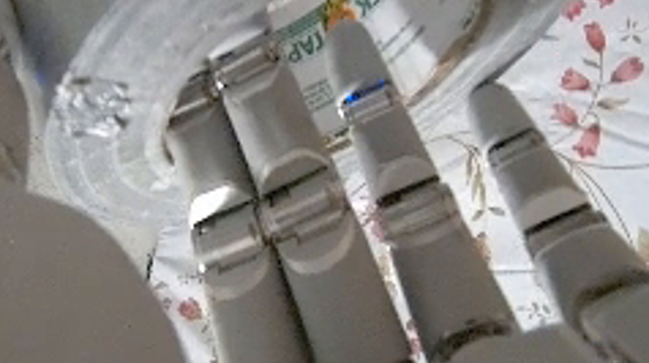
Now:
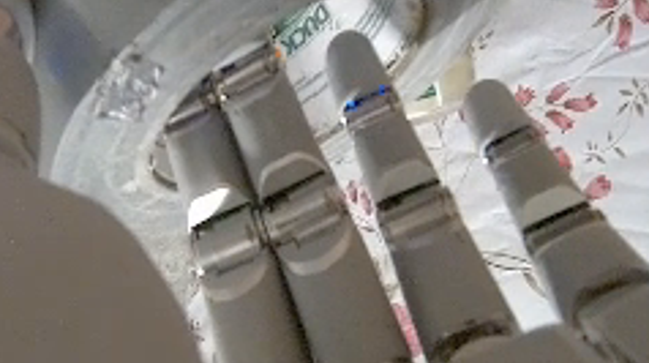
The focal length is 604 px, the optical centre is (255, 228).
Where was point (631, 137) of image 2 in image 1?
out of view
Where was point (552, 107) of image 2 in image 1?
out of view
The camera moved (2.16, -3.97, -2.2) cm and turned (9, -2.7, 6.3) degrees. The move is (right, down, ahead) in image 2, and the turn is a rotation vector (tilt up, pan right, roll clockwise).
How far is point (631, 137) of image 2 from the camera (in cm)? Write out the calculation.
Same point in image 1: out of view, so can't triangulate
Depth by eye ≈ 44.7 cm
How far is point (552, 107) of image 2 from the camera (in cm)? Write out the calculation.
Same point in image 1: out of view, so can't triangulate
Depth by eye ≈ 49.2 cm
